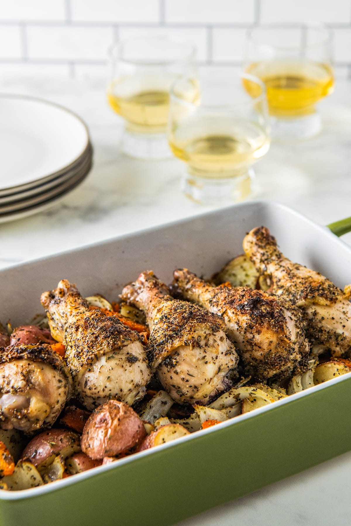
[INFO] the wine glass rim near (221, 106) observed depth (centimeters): 76.5
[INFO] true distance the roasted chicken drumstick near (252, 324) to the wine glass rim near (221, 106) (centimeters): 25.8
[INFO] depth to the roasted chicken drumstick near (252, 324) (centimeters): 57.1
